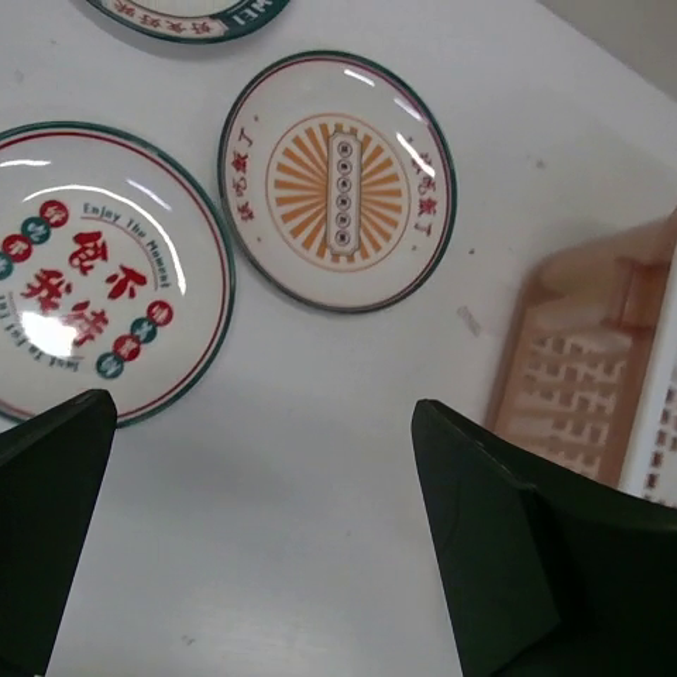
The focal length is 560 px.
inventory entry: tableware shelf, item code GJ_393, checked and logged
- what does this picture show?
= a white surface seen from above with patterned plates that have chinese lettering, part of a basket-like item on the right, and dark gripper fingers at the bottom.
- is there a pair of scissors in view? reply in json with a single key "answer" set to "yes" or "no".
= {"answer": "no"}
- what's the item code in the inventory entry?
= the item code is GJ_393.
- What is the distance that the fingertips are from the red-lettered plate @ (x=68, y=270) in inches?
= 10.3
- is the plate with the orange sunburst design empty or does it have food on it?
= it's empty.
